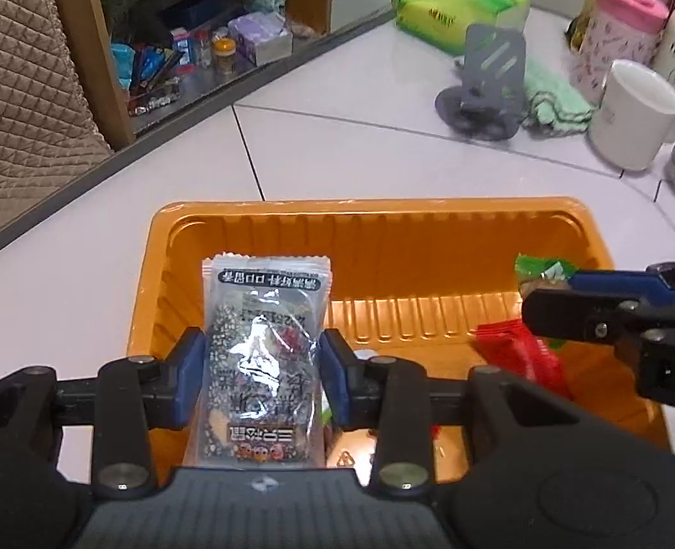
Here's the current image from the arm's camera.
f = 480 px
| nearer item, the orange tray at [358, 216] vs the pink bottle at [620, 33] | orange tray |
| the silver snack packet at [260, 329] z distance from camera (mm) | 151 |
| distance camera to the grey phone stand at [491, 79] (mm) | 385 |
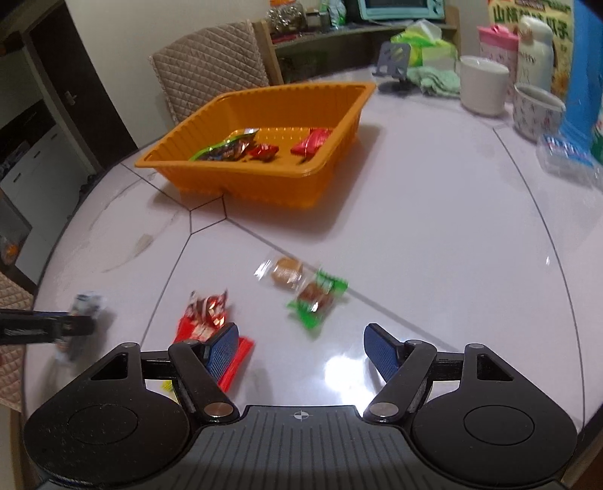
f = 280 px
| nearer item, the green-wrapped candy at [314, 298] vs point [247, 135] | green-wrapped candy at [314, 298] |
| point [79, 296] z distance from camera (mm) | 225 |
| distance camera to point [311, 369] (mm) | 185 |
